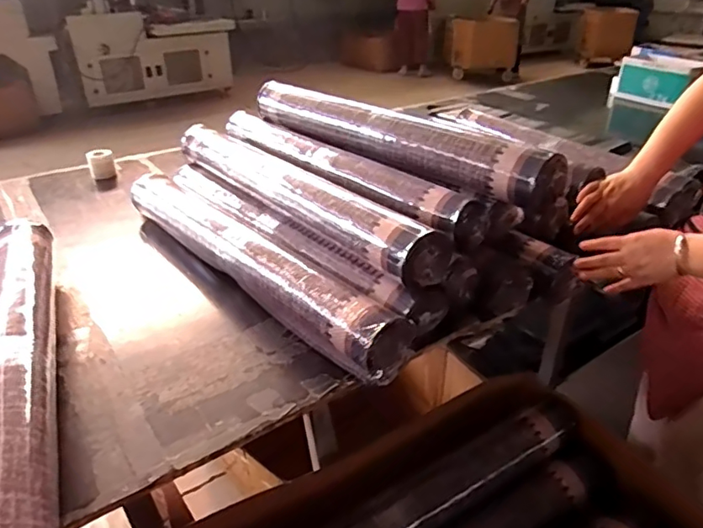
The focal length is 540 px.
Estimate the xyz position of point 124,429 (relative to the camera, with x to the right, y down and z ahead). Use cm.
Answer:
(-29.8, 21.7, 70.4)

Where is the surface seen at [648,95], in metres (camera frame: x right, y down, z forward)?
(1.169, -0.663, 2.111)

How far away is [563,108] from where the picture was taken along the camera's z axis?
2.353 metres

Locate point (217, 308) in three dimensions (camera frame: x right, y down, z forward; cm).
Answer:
(-24.1, 7.9, 96.3)

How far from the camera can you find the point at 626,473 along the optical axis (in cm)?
93.7

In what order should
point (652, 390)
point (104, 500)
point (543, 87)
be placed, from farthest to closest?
point (543, 87), point (652, 390), point (104, 500)

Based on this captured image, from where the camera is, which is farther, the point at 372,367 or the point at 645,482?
the point at 645,482

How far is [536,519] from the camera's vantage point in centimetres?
85.4

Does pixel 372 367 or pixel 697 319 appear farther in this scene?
pixel 697 319

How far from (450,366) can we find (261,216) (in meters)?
0.696

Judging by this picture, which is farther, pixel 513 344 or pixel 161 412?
pixel 513 344

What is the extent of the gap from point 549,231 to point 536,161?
0.620 ft

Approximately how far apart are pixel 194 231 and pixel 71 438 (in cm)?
45.3

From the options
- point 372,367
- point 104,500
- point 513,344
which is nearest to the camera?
point 104,500

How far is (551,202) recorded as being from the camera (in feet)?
2.920

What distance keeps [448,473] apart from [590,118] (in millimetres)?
1893

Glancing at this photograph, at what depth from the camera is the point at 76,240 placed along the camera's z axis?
3.822ft

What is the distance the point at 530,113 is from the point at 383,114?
45.48 inches

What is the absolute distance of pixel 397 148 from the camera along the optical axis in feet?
3.396

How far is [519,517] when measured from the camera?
0.856 meters

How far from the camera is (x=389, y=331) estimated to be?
72.3cm

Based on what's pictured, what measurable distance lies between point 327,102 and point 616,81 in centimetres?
157.3

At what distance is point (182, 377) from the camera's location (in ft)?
2.633
